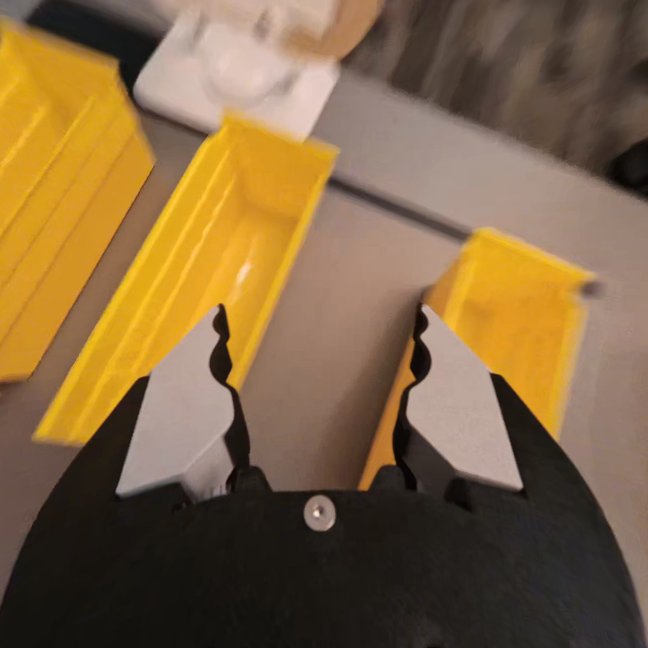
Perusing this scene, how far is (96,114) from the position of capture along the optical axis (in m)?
0.231

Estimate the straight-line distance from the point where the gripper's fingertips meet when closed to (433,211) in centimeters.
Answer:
28.3

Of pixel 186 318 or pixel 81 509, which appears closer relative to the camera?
pixel 81 509

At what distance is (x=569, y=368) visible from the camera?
1.087ft

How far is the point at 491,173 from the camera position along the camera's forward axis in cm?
37.6

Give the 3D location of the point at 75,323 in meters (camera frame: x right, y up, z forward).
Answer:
(-0.261, 0.001, 0.285)

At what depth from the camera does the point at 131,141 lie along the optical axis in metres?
0.278

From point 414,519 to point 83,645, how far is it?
0.051 m

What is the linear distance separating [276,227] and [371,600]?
0.334 metres

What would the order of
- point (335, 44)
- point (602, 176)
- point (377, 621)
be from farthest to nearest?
point (602, 176) → point (335, 44) → point (377, 621)

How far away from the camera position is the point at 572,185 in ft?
1.267

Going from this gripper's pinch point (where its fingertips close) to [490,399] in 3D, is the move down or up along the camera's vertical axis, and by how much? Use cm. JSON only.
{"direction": "down", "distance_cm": 3.5}

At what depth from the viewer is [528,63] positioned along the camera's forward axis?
1.408 m

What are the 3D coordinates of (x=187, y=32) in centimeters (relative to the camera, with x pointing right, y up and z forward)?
(-18.4, 39.1, 36.5)

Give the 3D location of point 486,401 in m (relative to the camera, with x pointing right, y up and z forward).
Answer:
(0.046, -0.022, 0.077)

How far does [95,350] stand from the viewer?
192mm

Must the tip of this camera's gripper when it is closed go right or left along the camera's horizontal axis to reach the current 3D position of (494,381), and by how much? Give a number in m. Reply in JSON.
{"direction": "right", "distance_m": 0.054}

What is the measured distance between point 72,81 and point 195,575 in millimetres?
403

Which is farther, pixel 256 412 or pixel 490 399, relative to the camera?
pixel 256 412

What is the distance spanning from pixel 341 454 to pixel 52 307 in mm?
320

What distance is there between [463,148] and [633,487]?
0.464 metres

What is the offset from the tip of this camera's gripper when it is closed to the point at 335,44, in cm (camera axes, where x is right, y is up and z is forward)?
(1.1, 20.7, 6.1)

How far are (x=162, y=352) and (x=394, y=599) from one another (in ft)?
0.931

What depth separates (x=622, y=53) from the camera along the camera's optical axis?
4.877 ft

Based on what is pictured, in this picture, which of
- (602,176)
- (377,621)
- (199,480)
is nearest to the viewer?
(377,621)

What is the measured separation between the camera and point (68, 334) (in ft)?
0.927

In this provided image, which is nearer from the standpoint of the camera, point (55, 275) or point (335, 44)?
point (335, 44)
